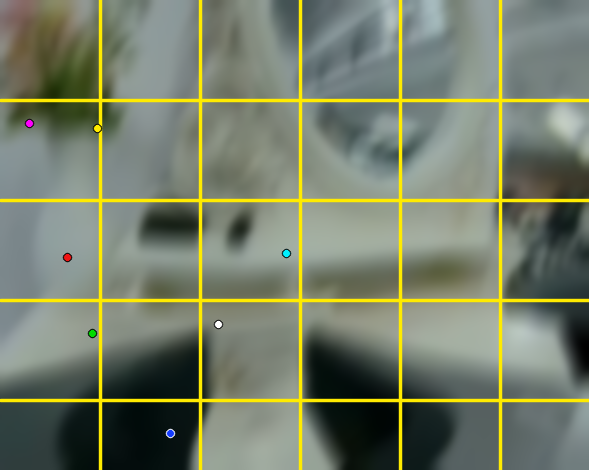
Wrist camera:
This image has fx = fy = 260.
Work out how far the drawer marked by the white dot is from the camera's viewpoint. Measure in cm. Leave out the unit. 16
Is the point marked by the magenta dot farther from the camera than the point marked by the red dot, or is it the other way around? point marked by the red dot
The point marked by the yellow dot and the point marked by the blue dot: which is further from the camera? point marked by the yellow dot
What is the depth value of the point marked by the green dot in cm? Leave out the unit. 20
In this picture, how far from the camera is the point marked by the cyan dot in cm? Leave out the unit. 25
